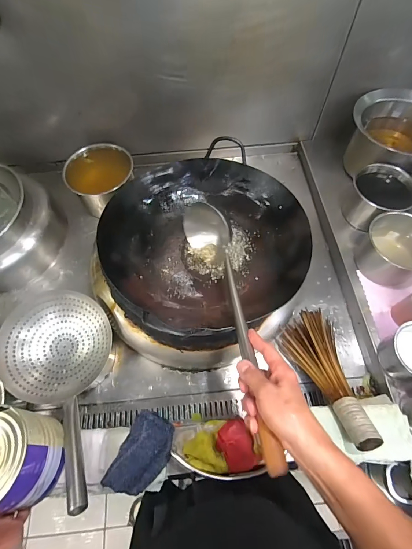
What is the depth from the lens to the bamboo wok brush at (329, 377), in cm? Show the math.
Opposite edges: (291, 321), (383, 443)
Actual size across the line of sight ≈ 32.2 cm
Size in pixels = √((383 − 291)² + (443 − 321)²) = 153 px
Focal length ≈ 290 px
Distance from the camera = focal length × actual size / size in pixels = 290 × 32.2 / 153 = 61.0 cm
